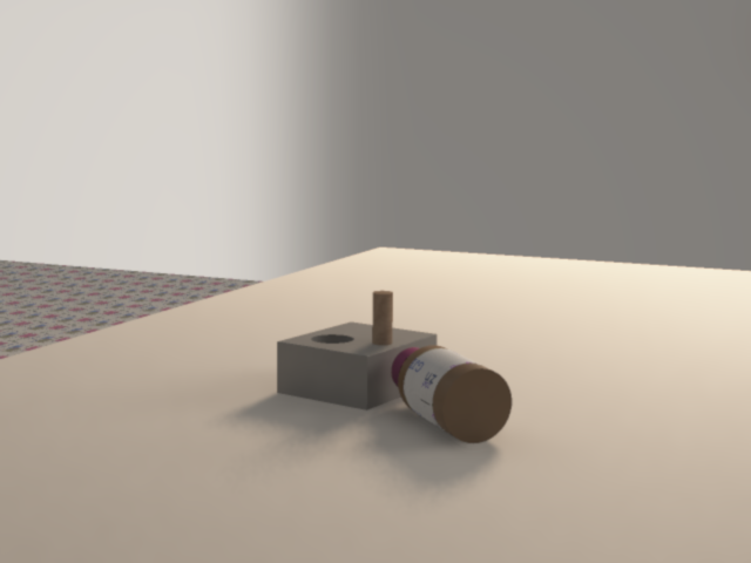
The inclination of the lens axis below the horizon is 9 degrees.
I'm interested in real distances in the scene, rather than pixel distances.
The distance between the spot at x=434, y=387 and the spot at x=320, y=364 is 10.9 centimetres.
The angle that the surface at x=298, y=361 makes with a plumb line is 0 degrees.
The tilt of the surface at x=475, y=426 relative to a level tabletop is 90 degrees.
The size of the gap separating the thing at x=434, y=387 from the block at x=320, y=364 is 0.5 centimetres.
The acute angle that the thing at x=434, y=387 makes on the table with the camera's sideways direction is 68 degrees.
